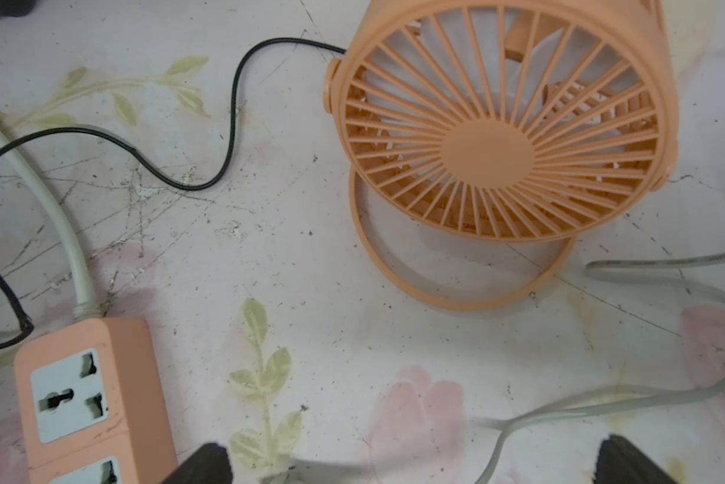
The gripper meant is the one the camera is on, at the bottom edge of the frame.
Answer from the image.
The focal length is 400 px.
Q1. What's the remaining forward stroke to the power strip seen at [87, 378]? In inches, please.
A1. Approx. 3.2 inches.

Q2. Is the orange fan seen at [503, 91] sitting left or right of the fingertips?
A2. Hmm, right.

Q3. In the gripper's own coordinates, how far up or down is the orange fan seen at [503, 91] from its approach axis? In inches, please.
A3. It's 2.7 inches up in the gripper's frame.

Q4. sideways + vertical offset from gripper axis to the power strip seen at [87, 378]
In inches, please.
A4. Move 6.4 inches left and 2.4 inches down.

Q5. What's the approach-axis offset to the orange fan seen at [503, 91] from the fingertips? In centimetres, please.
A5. About 7.6 centimetres along the axis.

